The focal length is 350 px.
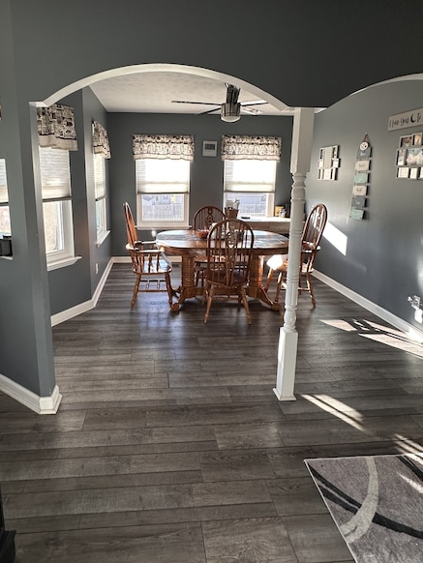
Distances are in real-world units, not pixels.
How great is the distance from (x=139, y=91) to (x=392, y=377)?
12.5 feet

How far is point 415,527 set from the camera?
1868 mm

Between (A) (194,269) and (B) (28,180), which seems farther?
(A) (194,269)

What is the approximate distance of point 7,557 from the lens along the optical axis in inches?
57.9

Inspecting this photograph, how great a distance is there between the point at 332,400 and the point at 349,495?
0.76 m

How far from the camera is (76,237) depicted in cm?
361

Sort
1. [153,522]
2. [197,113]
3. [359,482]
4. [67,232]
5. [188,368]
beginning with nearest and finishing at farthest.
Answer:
1. [153,522]
2. [359,482]
3. [188,368]
4. [67,232]
5. [197,113]

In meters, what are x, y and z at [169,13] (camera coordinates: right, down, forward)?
(-0.23, -1.51, 1.75)

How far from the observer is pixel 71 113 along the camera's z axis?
3.07m

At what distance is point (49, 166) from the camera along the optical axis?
314 cm

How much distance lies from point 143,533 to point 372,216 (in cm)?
373

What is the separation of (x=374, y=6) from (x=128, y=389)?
2922 millimetres

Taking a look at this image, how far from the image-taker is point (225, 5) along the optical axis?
1793 mm

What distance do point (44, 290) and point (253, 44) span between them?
1.97 meters

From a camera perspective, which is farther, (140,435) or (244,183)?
(244,183)

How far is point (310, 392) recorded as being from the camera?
2.76 m

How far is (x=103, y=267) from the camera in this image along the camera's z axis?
491cm

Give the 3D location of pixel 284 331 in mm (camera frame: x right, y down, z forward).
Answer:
(479, 315, 2516)

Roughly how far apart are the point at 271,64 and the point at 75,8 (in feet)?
3.78

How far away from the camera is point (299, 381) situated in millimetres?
2885

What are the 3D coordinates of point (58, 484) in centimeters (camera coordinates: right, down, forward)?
(-79, 102, 187)

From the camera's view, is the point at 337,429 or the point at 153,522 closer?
the point at 153,522

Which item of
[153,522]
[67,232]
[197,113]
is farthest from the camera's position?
[197,113]
